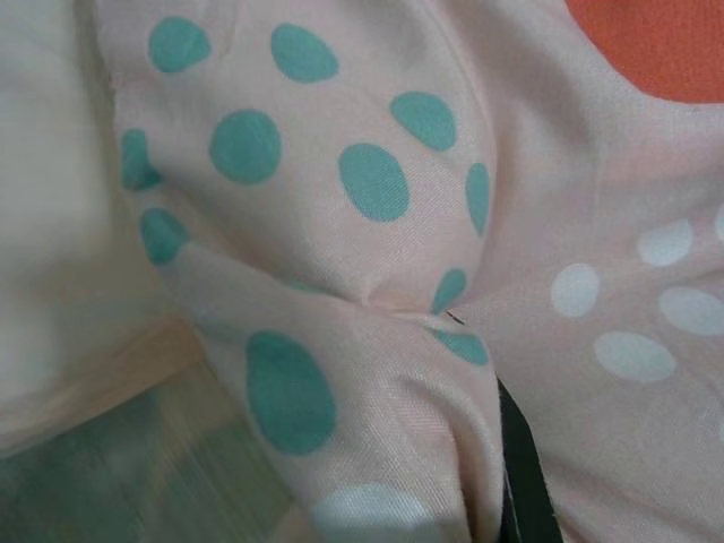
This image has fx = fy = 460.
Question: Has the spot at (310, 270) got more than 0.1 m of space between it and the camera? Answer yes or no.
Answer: No

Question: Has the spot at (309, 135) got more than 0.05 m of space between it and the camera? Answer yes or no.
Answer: Yes

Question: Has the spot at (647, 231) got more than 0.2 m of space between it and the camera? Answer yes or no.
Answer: No

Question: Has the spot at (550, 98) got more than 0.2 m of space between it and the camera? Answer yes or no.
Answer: No

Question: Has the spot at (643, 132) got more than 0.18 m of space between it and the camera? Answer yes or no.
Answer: No

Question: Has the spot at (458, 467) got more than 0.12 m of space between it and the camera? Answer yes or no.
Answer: No

